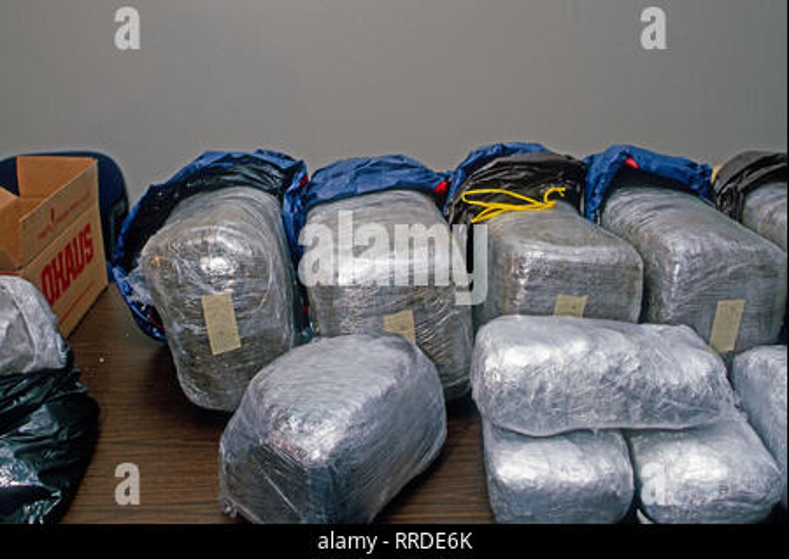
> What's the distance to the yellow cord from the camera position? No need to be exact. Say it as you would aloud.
one hundred ninety-nine centimetres
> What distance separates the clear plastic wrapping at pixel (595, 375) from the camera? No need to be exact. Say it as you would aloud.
one hundred sixty centimetres
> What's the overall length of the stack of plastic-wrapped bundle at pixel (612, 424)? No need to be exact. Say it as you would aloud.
forty-nine centimetres
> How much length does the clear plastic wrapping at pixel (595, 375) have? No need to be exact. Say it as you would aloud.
thirty-nine centimetres
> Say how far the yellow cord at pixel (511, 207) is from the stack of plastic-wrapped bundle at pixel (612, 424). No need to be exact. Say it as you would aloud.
fifty-three centimetres
